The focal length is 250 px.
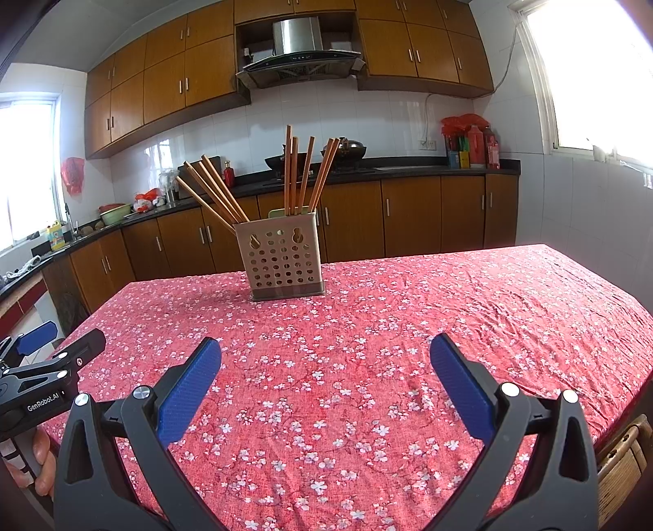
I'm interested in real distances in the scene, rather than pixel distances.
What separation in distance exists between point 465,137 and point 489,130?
0.232 metres

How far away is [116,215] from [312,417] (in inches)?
92.85

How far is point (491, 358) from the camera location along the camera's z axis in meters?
0.233

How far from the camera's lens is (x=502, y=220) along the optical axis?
1560mm

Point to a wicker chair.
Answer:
[625,458]

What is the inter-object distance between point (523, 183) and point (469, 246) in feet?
2.302

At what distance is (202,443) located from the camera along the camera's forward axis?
0.174 metres

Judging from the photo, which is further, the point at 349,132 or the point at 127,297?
the point at 349,132

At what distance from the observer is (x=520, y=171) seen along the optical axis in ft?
4.617

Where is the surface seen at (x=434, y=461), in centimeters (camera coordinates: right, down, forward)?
(8.8, 16.0, 14.5)

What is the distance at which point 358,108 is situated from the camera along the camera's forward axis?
1.753 metres

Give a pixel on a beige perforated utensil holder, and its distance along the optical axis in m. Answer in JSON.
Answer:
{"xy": [282, 257], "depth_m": 0.403}

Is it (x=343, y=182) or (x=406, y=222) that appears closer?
(x=343, y=182)

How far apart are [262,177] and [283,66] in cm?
91.3

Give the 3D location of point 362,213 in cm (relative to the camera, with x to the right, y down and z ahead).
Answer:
(22.4, -31.9, 151.5)

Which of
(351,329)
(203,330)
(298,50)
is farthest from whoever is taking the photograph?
(298,50)

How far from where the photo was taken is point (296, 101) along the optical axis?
171.3 centimetres

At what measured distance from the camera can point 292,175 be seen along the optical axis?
33.3cm

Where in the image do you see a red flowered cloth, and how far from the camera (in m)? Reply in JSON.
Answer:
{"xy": [367, 327], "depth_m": 0.332}

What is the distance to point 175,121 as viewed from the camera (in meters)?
1.542
